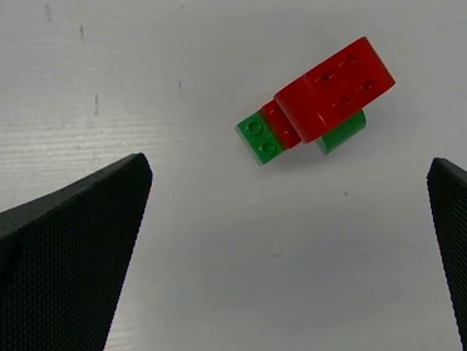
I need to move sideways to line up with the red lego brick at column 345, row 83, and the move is 2.6 cm to the right.
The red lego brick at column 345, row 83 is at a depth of 26.0 cm.
